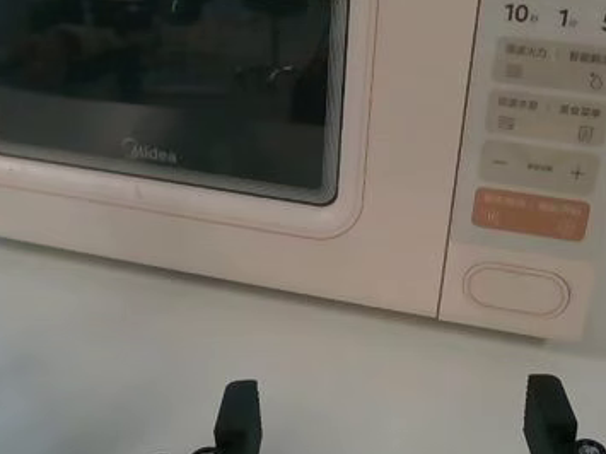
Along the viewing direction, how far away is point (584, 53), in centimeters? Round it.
Depth: 30 centimeters.

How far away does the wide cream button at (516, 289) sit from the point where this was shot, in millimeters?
Maybe 364 millimeters.

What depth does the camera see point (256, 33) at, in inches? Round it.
Roughly 14 inches.

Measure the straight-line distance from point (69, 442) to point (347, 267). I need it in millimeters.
Just about 166 millimeters.

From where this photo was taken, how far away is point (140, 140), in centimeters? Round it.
About 40 centimeters from the camera.

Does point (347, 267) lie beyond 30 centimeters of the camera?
yes

